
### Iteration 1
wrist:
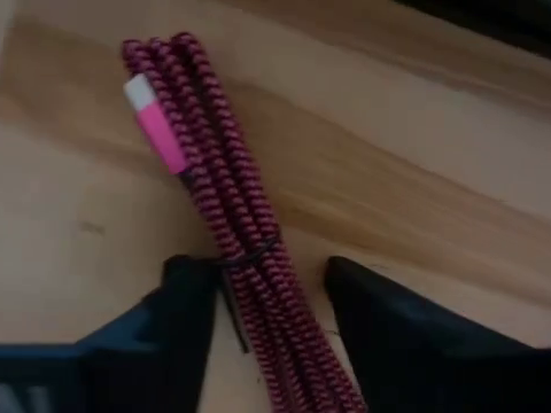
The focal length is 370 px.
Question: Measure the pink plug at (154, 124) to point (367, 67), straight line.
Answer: Approx. 2.1 in


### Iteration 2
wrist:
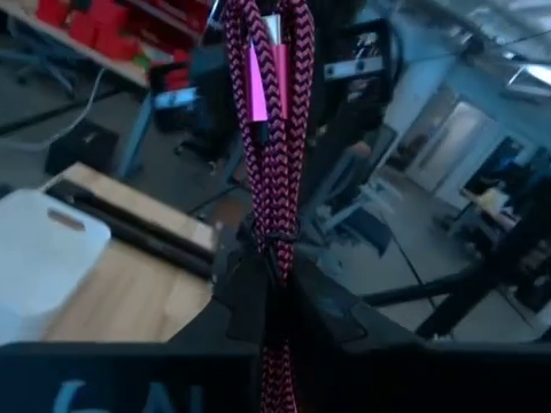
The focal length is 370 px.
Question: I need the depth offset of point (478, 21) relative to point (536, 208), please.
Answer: Approx. 155.9 in


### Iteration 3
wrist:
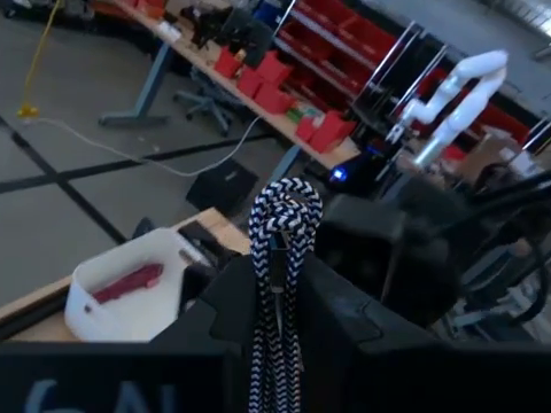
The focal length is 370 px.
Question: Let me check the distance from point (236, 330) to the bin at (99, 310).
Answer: Approx. 15.6 in

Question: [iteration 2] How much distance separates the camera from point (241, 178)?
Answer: Approx. 92.7 in


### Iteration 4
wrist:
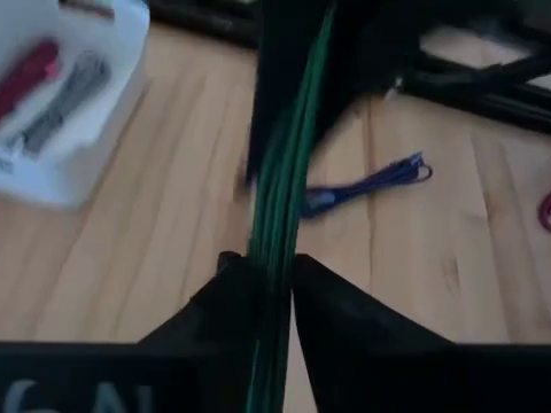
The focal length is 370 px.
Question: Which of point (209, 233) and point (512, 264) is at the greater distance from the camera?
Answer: Point (512, 264)

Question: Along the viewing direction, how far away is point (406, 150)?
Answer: Approx. 17.5 in

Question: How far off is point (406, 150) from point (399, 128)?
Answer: Approx. 1.3 in


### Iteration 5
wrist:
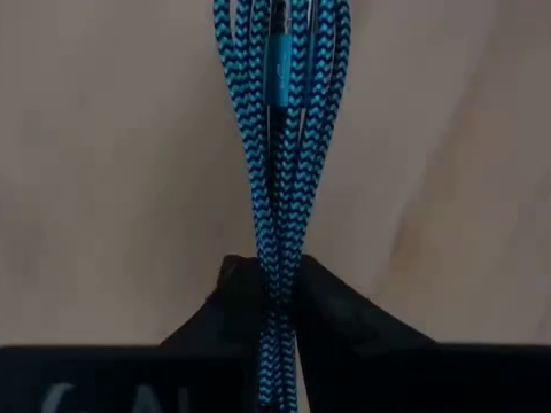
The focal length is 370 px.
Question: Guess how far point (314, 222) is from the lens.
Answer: Approx. 5.7 in

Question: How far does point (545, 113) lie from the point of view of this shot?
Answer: Approx. 6.7 in

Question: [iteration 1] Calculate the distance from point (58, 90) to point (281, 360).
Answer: Approx. 3.5 in

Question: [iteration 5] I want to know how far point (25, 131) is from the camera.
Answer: Approx. 4.4 in

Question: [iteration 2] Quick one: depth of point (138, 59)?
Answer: Approx. 81.4 in

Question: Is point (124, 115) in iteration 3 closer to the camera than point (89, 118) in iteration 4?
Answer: No

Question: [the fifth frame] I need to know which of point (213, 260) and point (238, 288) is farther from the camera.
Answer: Point (213, 260)

